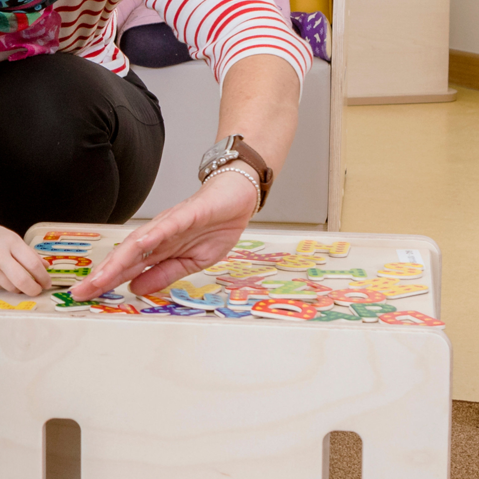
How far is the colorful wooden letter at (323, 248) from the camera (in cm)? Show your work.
Endpoints: (296, 247), (349, 249)
Real size ≈ 5.2 cm
Size in pixels = sqrt((349 - 296)^2 + (249 - 247)^2) = 53 px
Focal length ≈ 3040 px
Depth = focal length * real size / size in pixels = 3040 * 5.2 / 53 = 298.3 cm
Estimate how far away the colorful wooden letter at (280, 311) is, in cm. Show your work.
Endpoints: (252, 308), (317, 311)
Real size ≈ 5.9 cm
Size in pixels = sqrt((317 - 252)^2 + (311 - 308)^2) = 65 px
Depth = focal length * real size / size in pixels = 3040 * 5.9 / 65 = 275.9 cm
